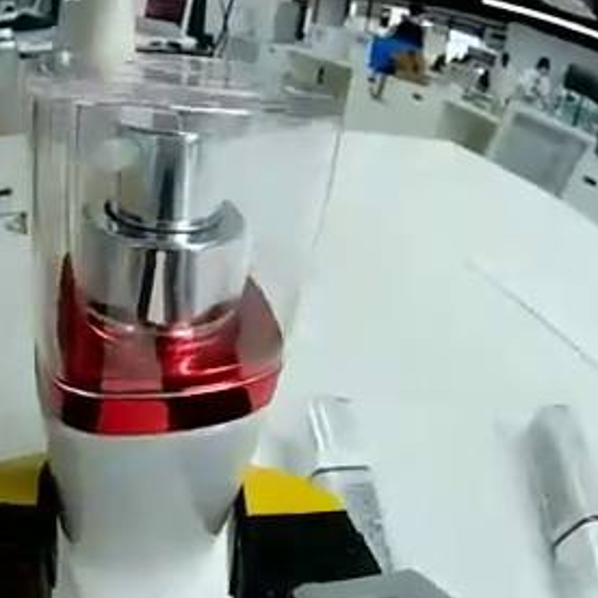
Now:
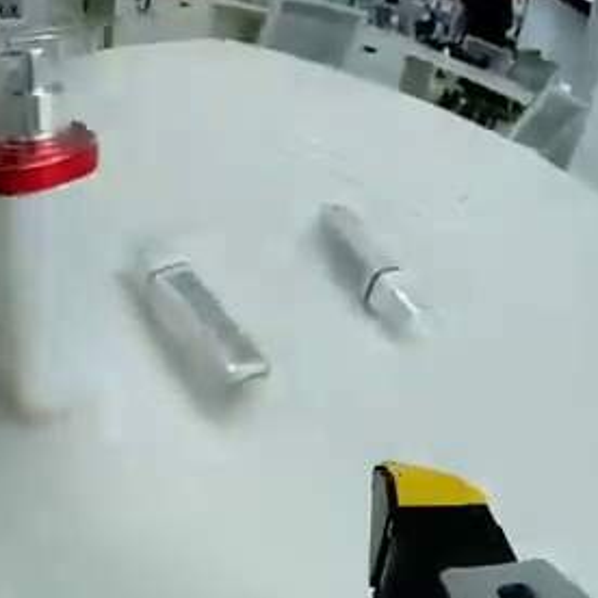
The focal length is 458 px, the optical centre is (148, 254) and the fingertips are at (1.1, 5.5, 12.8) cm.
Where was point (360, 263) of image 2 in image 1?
[567, 498]
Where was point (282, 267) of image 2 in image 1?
[474, 475]
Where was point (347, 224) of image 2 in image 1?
[569, 444]
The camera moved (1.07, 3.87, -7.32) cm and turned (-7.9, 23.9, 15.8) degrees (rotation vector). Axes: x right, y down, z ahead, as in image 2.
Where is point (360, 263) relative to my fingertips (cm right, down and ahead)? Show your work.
Same point in image 1: (567, 498)
Lens distortion: too large to triangulate
Depth ≈ 28.7 cm
Right of the camera ≈ 14.4 cm
Down from the camera ≈ 0.6 cm
From the fingertips = (right, down, depth) - fingertips = (14.4, 0.6, 28.7) - (1.1, 5.5, 12.8) = (13.3, -4.9, 15.9) cm
Would the fingertips close on that exact spot? no
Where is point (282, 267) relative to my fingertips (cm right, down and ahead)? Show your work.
Same point in image 1: (474, 475)
Lens distortion: too large to triangulate
Depth ≈ 31.7 cm
Right of the camera ≈ 9.6 cm
Down from the camera ≈ 0.9 cm
From the fingertips = (right, down, depth) - fingertips = (9.6, 0.9, 31.7) - (1.1, 5.5, 12.8) = (8.5, -4.6, 18.9) cm
Would the fingertips close on that exact spot? no
